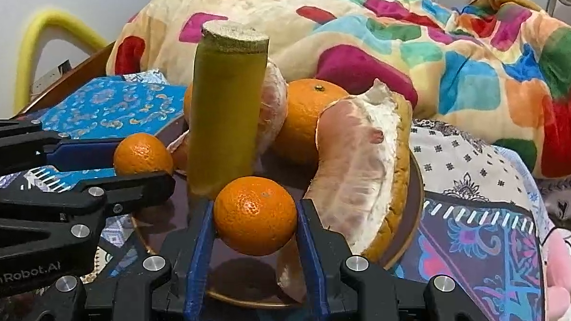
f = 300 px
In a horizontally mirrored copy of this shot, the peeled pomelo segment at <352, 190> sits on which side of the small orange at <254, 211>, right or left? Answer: left
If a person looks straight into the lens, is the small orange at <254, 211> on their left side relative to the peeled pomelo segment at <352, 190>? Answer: no
